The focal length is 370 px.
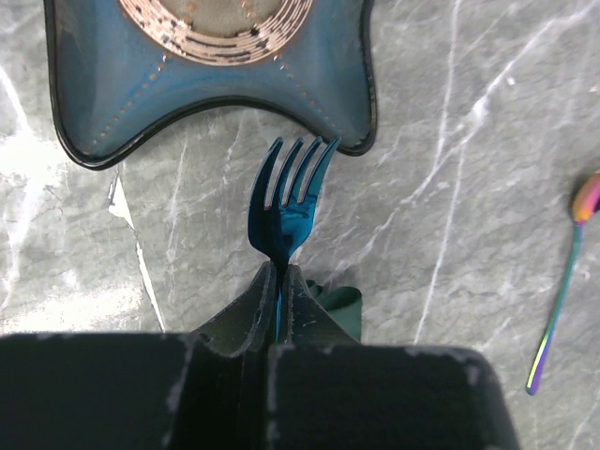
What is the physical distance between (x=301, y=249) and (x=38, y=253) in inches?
5.70

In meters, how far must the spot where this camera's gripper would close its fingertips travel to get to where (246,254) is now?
0.08

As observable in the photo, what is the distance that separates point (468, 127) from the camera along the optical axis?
0.25 meters

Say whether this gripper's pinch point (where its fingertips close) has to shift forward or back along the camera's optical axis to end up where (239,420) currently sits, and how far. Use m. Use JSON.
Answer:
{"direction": "back", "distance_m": 0.088}

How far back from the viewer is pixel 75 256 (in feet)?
0.65

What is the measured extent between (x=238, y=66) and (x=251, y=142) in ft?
0.13

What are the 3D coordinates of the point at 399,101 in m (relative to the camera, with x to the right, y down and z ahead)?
(0.063, -0.079, 0.229)

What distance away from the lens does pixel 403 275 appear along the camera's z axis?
0.847 feet

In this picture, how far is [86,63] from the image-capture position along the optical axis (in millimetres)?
154

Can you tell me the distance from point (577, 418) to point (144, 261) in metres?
0.42

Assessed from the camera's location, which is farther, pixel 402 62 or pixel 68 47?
pixel 402 62

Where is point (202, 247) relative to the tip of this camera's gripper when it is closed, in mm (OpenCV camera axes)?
(-51, -6, 66)

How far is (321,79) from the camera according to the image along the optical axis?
0.635 feet

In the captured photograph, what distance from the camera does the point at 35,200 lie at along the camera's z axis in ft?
0.61

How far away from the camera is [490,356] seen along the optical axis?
301mm

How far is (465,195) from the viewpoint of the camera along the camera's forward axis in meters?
0.26

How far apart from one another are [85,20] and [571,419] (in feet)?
1.60

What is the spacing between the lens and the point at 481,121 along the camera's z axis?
24.8 cm

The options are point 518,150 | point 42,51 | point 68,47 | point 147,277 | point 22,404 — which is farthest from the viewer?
point 518,150

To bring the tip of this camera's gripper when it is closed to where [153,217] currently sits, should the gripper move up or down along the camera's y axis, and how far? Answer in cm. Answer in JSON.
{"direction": "up", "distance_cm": 2.3}

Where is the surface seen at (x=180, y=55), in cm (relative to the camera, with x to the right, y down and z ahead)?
(-5.8, -8.5, 18.0)

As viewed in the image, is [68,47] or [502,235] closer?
[68,47]

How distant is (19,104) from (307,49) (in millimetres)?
145

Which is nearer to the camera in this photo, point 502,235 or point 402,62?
point 402,62

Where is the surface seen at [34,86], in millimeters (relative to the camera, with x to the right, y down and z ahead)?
(-128, -68, 175)

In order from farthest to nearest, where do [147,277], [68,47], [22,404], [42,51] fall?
[147,277]
[42,51]
[68,47]
[22,404]

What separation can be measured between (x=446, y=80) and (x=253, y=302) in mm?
207
